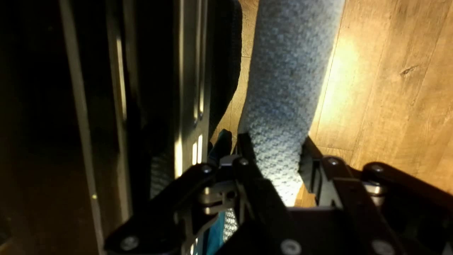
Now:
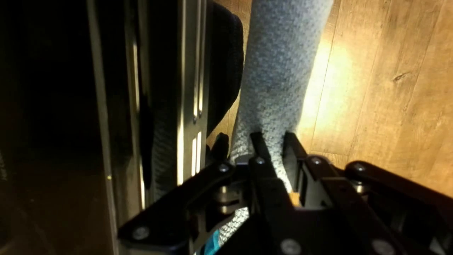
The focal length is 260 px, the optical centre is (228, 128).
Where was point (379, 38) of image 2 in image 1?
[388, 30]
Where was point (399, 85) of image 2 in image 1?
[406, 79]
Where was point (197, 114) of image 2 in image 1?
[198, 116]
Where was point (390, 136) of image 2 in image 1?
[396, 131]
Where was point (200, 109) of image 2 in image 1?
[201, 111]
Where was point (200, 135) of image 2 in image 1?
[201, 138]
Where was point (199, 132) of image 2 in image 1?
[200, 135]
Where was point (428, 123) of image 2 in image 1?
[436, 118]
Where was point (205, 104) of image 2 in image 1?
[207, 105]
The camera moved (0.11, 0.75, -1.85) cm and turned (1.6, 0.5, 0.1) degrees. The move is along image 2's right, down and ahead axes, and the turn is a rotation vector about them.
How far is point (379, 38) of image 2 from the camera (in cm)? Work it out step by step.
In image 1: (388, 30)
Lens distortion: small
Corrected for the turn = (388, 30) rotated by (-1.6, -0.5, -0.1) degrees = (383, 38)
Shift in x = 383 - 379 = 4 px, too small to triangulate
Estimated depth: about 88.5 cm
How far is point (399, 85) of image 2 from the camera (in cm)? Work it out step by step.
In image 1: (406, 79)
Lens distortion: small
Corrected for the turn = (406, 79) rotated by (-1.6, -0.5, -0.1) degrees = (402, 86)
Shift in x = 402 - 399 = 3 px, too small to triangulate
Estimated depth: about 92.3 cm
